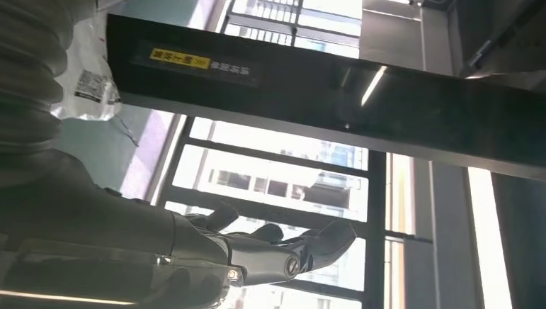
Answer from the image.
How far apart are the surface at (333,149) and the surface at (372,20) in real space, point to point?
~1.30 m

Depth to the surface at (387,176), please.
The depth is 2.76 m.

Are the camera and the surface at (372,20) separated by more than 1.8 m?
yes

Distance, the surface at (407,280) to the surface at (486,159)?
Roughly 2.18 m.

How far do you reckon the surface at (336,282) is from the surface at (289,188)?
~0.86 m

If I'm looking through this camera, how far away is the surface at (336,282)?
It's 2.38 m away.

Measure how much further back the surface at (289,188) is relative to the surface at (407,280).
It's 0.50 m farther away.

